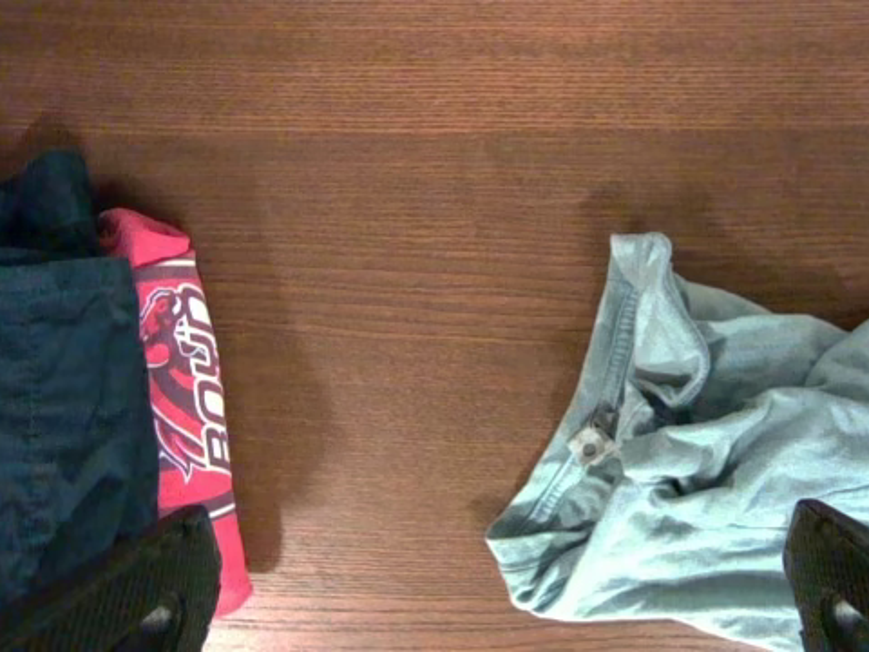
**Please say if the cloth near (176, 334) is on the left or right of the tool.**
left

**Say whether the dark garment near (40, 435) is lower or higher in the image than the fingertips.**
higher

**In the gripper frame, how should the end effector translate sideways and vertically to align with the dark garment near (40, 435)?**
left 19.8 cm, down 7.8 cm

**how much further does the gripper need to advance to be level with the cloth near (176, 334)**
about 17.9 cm

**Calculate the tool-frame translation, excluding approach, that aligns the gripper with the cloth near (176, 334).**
left 15.8 cm, down 5.5 cm

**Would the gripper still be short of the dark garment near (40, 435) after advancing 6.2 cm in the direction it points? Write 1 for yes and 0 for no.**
1

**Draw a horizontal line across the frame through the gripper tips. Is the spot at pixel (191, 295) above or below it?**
above

